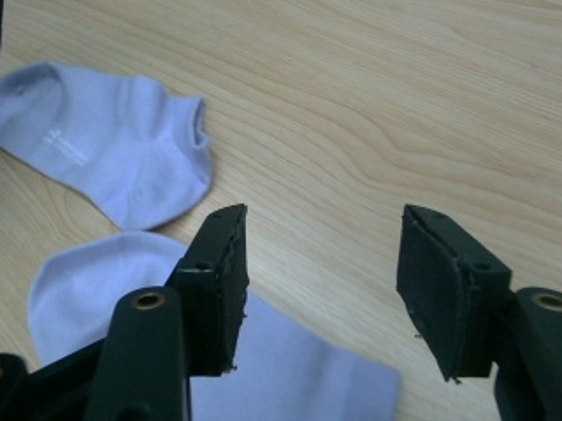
- Along the viewing direction, how far away is the spot at (x=32, y=132)?
(a) 25 inches (b) 10 inches (c) 16 inches
- (b) 10 inches
- I'm trying to tell which is farther from the camera, the spot at (x=311, y=353) or the spot at (x=132, y=162).
(a) the spot at (x=132, y=162) (b) the spot at (x=311, y=353)
- (a) the spot at (x=132, y=162)
- Find the depth of the spot at (x=95, y=293).
(a) 25 inches (b) 7 inches (c) 13 inches
- (b) 7 inches
- depth of the spot at (x=97, y=160)
(a) 5 inches (b) 9 inches (c) 15 inches (d) 3 inches
- (b) 9 inches
- Quick one: depth of the spot at (x=501, y=34)?
(a) 9 inches (b) 45 inches (c) 21 inches
- (a) 9 inches
- From this vantage point, how far off is the spot at (x=536, y=92)?
(a) 17 inches (b) 8 inches
- (b) 8 inches
- Can you estimate how far the spot at (x=311, y=353) is from the spot at (x=501, y=34)?
(a) 6 inches (b) 15 inches (c) 9 inches (d) 3 inches
- (c) 9 inches
